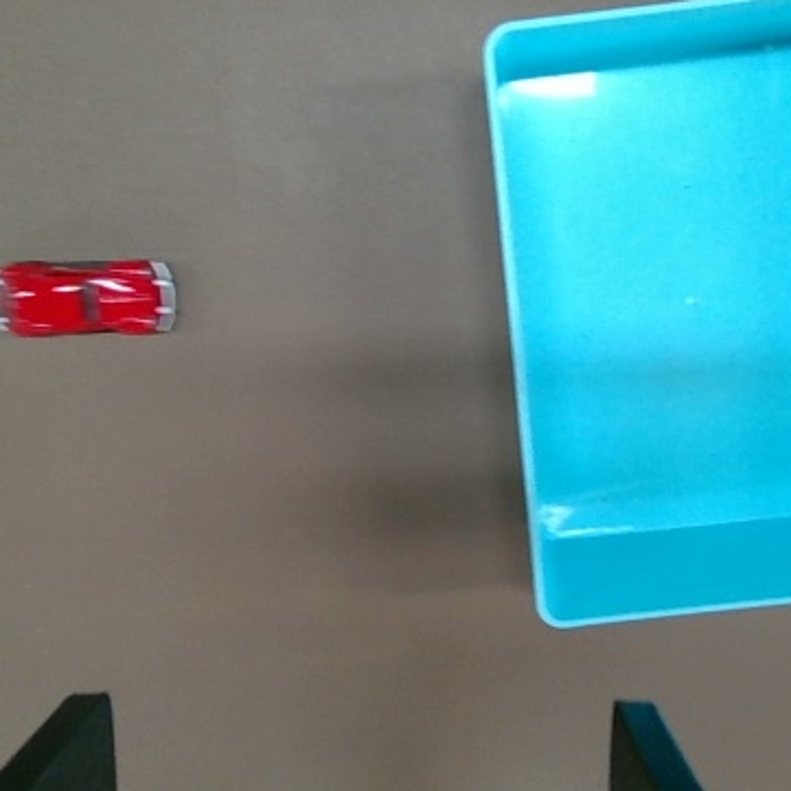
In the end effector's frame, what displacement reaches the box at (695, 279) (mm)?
Right 182 mm, then up 100 mm, then forward 375 mm
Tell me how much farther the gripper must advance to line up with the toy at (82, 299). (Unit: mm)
~347 mm
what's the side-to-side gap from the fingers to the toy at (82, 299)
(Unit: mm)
Left 188 mm
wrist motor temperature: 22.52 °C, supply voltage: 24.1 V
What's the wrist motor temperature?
The wrist motor temperature is 22.52 °C.
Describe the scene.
A small red toy car sits at the left on a plain brownish-grey surface. An empty bright blue plastic tray is at the right, partly out of view. Two dark gripper fingertips show at the bottom edge.
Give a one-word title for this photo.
Workspace
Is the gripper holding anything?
No, the gripper doesn't appear to be holding or touching anything.
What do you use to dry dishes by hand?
A tea towel
